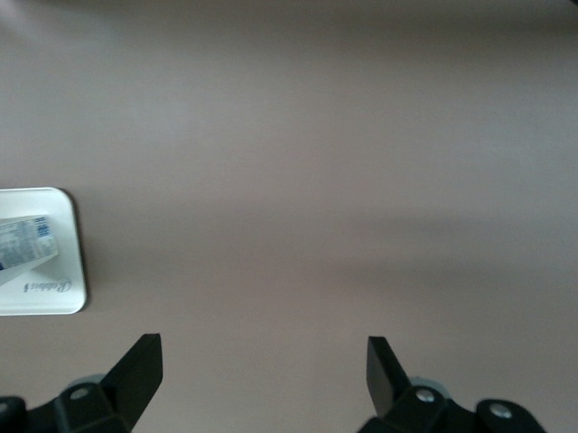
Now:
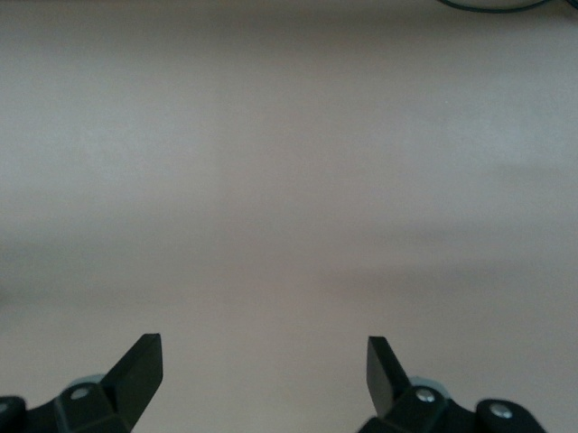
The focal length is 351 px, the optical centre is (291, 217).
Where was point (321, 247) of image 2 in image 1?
[422, 254]
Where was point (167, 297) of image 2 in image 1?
[265, 289]
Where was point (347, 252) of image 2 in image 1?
[447, 261]
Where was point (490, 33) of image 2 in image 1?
out of view
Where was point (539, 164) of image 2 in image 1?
out of view
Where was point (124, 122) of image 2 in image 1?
[240, 116]
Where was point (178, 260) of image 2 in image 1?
[279, 255]
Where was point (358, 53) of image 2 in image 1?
[485, 60]
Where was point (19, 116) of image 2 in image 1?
[141, 106]
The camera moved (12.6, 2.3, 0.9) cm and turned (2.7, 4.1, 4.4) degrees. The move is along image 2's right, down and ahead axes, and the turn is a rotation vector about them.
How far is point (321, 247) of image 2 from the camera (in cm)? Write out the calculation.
In image 1: (422, 254)
Lens distortion: small
Without the rotation = (422, 254) rotated by (-2.7, -4.1, -4.4) degrees = (398, 261)
Shift in x = 398 - 321 = 77 px
Pixels from centre = 398 - 291 = 107 px
Depth = (focal length * move right - pixels from centre * move ahead) / shift = (351 * 12.6 - 107 * 0.9) / 77 = (4422.6 - 96.3) / 77 = 4326.3 / 77 = 56.2 cm
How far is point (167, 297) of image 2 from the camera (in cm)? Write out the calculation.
In image 1: (265, 289)
Lens distortion: small
Without the rotation = (265, 289) rotated by (-2.7, -4.1, -4.4) degrees = (246, 310)
Shift in x = 246 - 167 = 79 px
Pixels from centre = 246 - 291 = -45 px
Depth = (focal length * move right - pixels from centre * move ahead) / shift = (351 * 12.6 - (-45) * 0.9) / 79 = (4422.6 - (-40.5)) / 79 = 4463.1 / 79 = 56.5 cm
